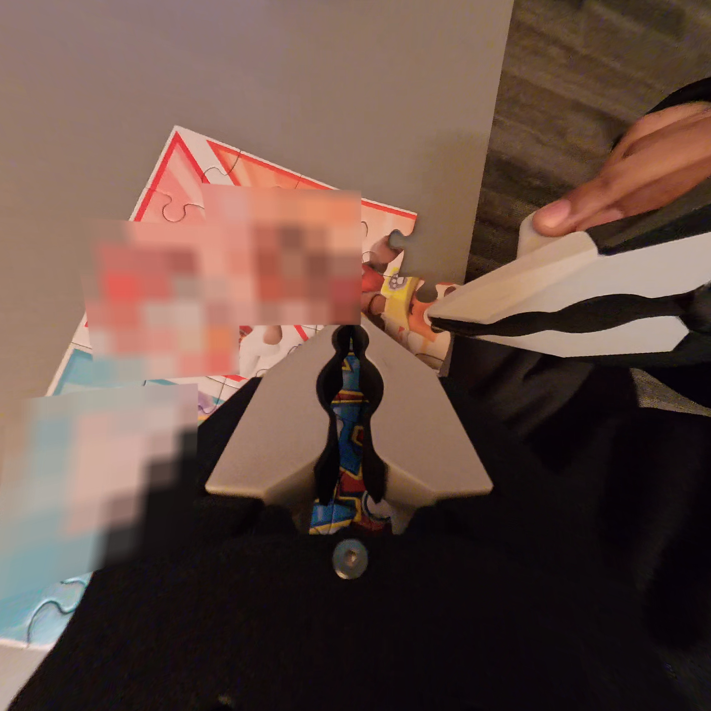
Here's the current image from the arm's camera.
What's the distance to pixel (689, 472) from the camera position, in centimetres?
16.7 cm.
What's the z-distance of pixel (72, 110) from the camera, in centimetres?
14.4 cm.
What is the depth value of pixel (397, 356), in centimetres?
10.8 cm.
